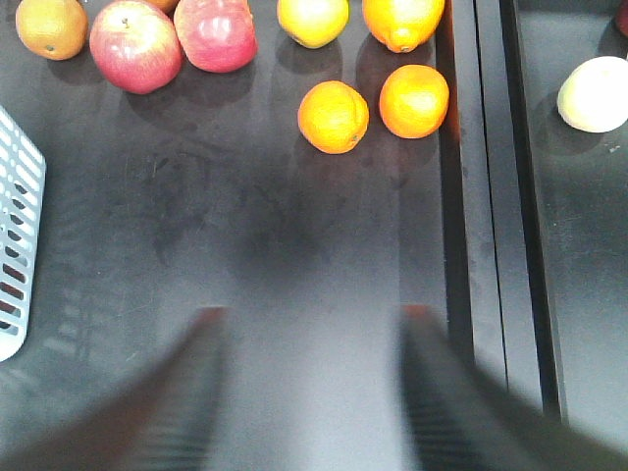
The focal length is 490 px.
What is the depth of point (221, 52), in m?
0.533
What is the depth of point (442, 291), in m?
0.490
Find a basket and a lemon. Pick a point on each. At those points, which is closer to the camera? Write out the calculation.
Basket: pixel (23, 164), depth ≈ 47.7 cm
Lemon: pixel (312, 22), depth ≈ 54.7 cm
Depths: 47.7 < 54.7
Answer: basket
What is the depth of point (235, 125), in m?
0.564
